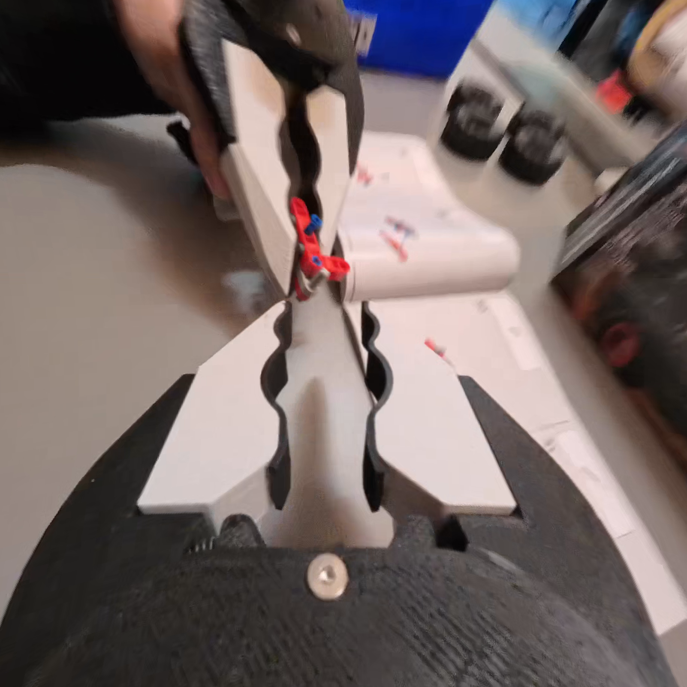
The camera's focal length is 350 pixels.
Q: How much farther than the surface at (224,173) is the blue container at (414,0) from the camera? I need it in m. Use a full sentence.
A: Behind the surface at (224,173), at a greater camera distance, sits the blue container at (414,0), by 0.193 metres.
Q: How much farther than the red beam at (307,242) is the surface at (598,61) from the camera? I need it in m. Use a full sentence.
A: Behind the red beam at (307,242), at a greater camera distance, sits the surface at (598,61), by 1.863 metres.
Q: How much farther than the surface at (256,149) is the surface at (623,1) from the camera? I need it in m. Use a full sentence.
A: Behind the surface at (256,149), at a greater camera distance, sits the surface at (623,1), by 1.339 metres.
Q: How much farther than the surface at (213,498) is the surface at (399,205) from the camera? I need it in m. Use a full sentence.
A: Behind the surface at (213,498), at a greater camera distance, sits the surface at (399,205), by 0.209 metres.
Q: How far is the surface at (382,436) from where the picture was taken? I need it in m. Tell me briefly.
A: The surface at (382,436) sits 0.077 metres from the camera.
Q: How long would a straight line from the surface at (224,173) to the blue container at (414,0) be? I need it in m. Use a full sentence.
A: The blue container at (414,0) lies at a distance from the surface at (224,173) of about 0.350 metres.
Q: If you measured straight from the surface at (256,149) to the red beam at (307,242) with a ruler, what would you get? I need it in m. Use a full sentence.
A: Going straight from the surface at (256,149) to the red beam at (307,242) covers 0.043 metres.
